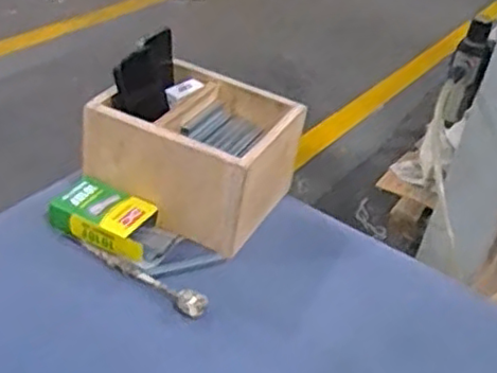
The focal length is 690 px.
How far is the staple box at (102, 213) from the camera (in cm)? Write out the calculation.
Edges: (47, 207), (143, 248)
Real size ≈ 12.6 cm
Size in pixels = √((143 − 47)² + (248 − 207)²) = 104 px
Depth = focal length × real size ÷ size in pixels = 690 × 12.6 ÷ 104 = 83.6 cm
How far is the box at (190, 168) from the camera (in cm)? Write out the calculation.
Edges: (82, 114), (289, 189)
Real size ≈ 28.5 cm
Size in pixels = √((289 − 82)² + (189 − 114)²) = 220 px
Depth = focal length × real size ÷ size in pixels = 690 × 28.5 ÷ 220 = 89.4 cm
